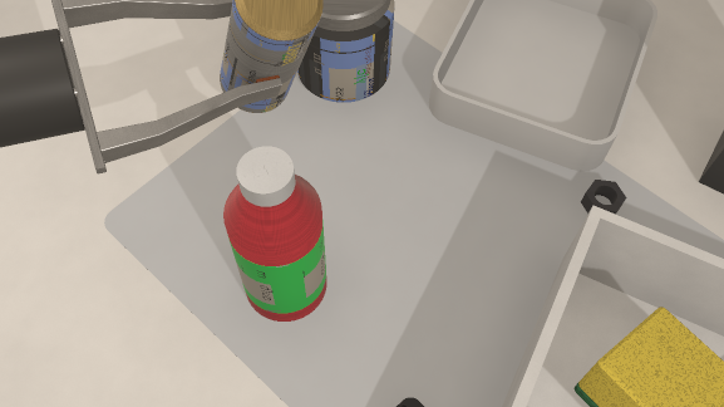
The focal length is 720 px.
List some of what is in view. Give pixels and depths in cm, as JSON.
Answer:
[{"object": "can", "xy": [270, 27], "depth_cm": 41.9}, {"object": "nut", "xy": [605, 191], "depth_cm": 53.3}]

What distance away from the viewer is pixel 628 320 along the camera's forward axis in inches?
19.07

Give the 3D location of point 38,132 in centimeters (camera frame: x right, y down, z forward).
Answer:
(-19.4, -4.3, 43.1)

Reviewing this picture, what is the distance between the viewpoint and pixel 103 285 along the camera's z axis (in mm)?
496

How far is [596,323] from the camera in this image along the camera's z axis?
0.483 metres

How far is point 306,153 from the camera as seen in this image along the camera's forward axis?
1.821 ft

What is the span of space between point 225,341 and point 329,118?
0.197 meters

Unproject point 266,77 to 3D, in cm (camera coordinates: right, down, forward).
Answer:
(-6.3, -8.3, 47.5)

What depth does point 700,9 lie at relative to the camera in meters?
0.641

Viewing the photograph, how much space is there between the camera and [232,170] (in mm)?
546

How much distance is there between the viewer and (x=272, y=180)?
37.3cm

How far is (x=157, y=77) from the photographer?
0.593 metres
